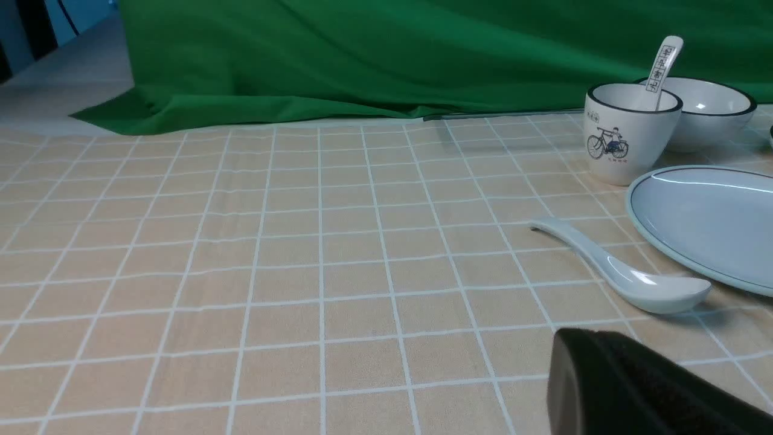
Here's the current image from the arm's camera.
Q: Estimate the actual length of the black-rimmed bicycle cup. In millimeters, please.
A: 94 mm
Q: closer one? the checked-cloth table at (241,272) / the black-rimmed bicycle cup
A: the checked-cloth table
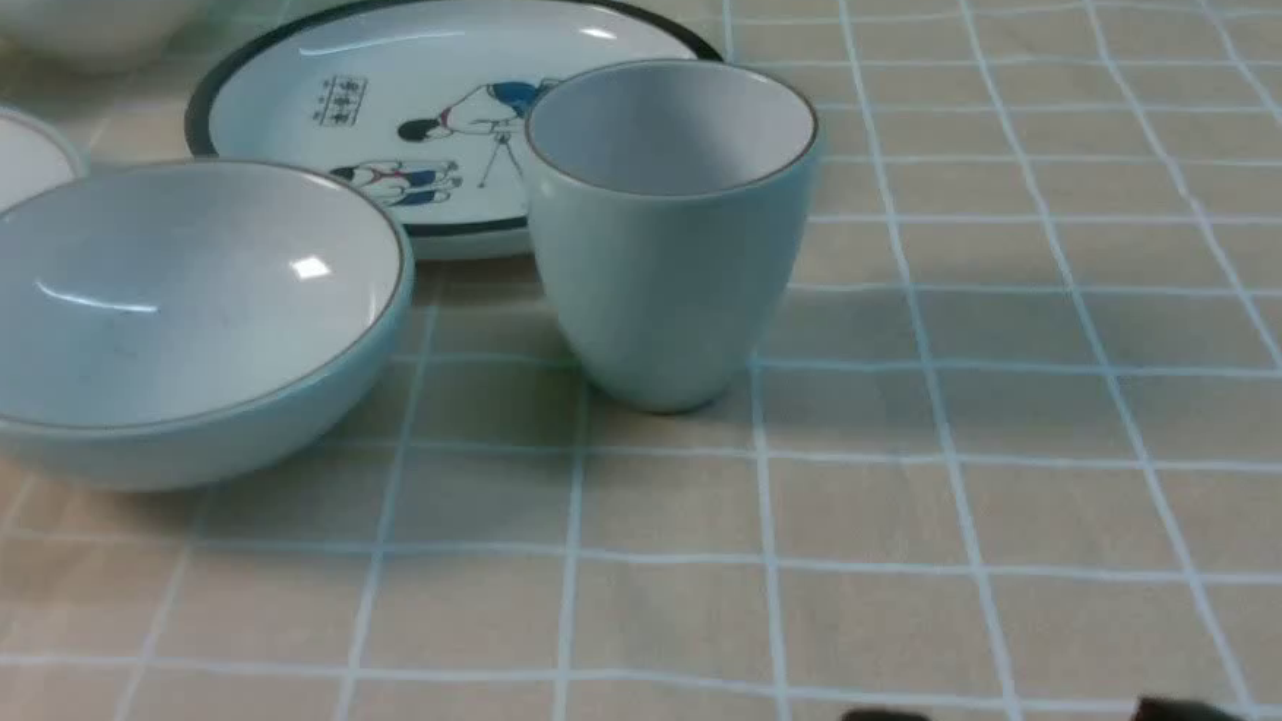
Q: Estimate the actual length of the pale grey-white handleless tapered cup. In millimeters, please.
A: 96 mm
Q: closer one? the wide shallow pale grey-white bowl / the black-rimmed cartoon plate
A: the wide shallow pale grey-white bowl
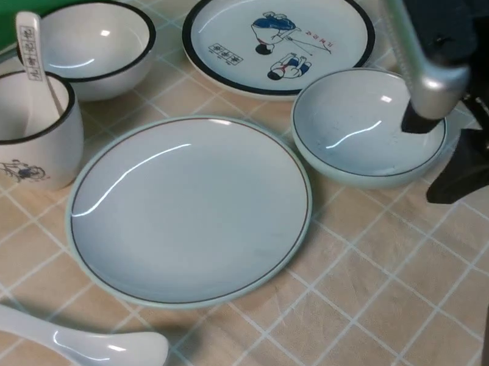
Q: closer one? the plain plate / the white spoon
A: the white spoon
